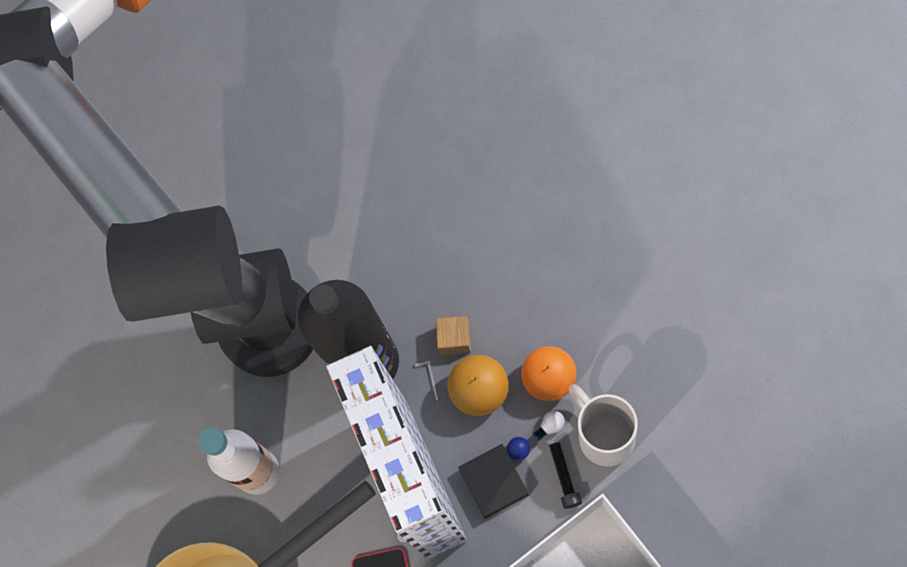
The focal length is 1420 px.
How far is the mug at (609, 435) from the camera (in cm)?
182.0
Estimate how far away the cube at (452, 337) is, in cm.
184.2
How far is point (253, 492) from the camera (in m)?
1.826
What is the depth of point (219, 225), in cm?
142.5
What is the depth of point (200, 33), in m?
2.045
